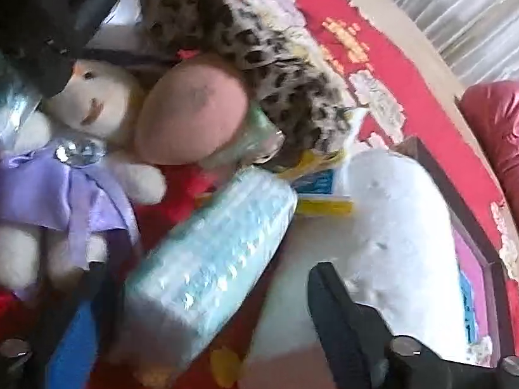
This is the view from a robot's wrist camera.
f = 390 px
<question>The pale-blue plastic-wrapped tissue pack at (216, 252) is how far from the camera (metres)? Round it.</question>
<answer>That's 0.11 metres.</answer>
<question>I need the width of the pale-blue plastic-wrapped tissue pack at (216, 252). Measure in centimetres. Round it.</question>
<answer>Somewhere near 3 centimetres.</answer>
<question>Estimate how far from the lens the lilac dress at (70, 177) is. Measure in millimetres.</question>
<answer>119 millimetres or so.</answer>
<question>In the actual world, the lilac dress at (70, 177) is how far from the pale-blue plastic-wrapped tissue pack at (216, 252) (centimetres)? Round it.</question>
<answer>Close to 5 centimetres.</answer>
